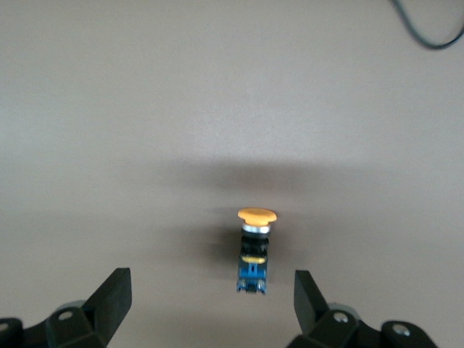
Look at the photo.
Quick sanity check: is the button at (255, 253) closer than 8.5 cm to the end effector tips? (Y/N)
N

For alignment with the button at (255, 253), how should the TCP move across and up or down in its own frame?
right by 3.3 cm and down by 2.8 cm

